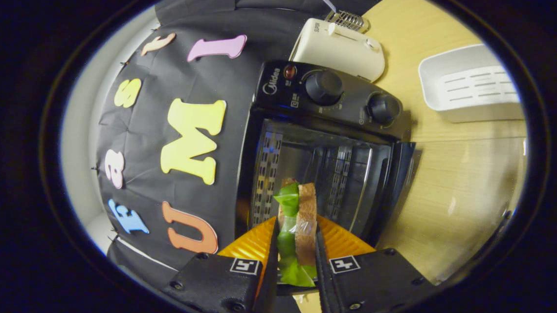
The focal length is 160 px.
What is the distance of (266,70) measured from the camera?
0.405 ft

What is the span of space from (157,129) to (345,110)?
779mm

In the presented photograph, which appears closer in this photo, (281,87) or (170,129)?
(281,87)

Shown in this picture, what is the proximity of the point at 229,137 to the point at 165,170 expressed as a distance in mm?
360

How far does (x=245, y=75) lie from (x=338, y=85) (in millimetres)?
558

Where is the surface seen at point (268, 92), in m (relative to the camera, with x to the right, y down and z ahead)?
(-0.009, -0.063, 0.125)

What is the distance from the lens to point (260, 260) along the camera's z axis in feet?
0.221

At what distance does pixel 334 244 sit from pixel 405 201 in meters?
0.144

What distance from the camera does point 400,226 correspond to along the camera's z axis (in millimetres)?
145

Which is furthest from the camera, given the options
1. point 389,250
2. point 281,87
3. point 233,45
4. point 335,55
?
point 233,45

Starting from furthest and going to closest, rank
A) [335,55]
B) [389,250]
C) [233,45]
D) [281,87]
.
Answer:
[233,45], [335,55], [281,87], [389,250]

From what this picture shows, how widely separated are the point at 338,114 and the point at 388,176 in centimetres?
11.6

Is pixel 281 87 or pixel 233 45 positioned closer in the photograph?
pixel 281 87

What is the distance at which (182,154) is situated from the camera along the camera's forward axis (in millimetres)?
584

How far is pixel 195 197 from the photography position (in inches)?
22.80

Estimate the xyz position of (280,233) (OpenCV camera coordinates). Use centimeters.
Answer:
(0.1, 7.0, 11.2)

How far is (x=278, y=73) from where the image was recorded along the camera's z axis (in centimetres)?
12.5

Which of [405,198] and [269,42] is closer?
[405,198]

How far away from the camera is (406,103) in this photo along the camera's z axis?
166mm

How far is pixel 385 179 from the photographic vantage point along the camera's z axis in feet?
0.543

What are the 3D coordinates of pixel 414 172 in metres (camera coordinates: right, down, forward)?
(0.171, 0.024, 0.141)

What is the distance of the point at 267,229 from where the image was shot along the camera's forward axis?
11.6 cm

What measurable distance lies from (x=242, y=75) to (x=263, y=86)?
1.778 feet
